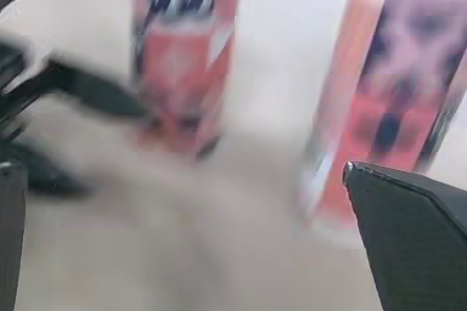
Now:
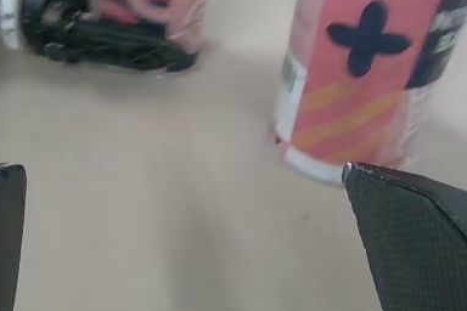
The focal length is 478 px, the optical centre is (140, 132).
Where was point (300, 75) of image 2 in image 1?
[327, 163]
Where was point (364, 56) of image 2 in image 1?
[382, 151]
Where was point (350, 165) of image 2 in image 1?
on the gripper
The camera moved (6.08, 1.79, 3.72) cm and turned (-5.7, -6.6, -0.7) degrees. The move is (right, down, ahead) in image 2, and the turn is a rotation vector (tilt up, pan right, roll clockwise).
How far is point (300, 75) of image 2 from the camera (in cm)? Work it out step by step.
In image 1: (327, 163)
Lens distortion: small
With the camera's turn undone = (327, 163) rotated by (5.7, 6.6, 0.7) degrees = (393, 118)
Shift in x = 393 − 300 = 93 px
Pixels from centre = 393 − 140 = 253 px
Depth = (focal length × move right − pixels from centre × move ahead) ÷ shift = (478 × 6.08 − 253 × 3.72) ÷ 93 = (2906.24 − 941.16) ÷ 93 = 1965.08 ÷ 93 = 21.1 cm
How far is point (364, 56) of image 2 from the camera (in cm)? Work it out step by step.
In image 1: (382, 151)
Lens distortion: small
With the camera's turn undone = (382, 151) rotated by (5.7, 6.6, 0.7) degrees = (456, 107)
Shift in x = 456 − 364 = 92 px
Pixels from centre = 456 − 140 = 316 px
Depth = (focal length × move right − pixels from centre × move ahead) ÷ shift = (478 × 6.08 − 316 × 3.72) ÷ 92 = (2906.24 − 1175.52) ÷ 92 = 1730.72 ÷ 92 = 18.8 cm
